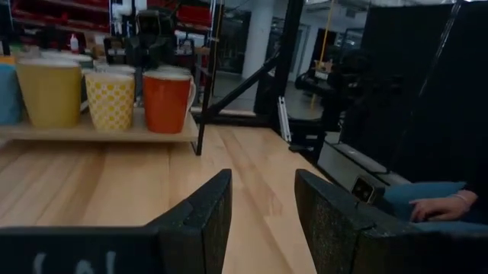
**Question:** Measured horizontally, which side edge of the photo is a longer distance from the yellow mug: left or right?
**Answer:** Right.

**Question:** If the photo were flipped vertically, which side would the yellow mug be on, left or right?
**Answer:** Left.

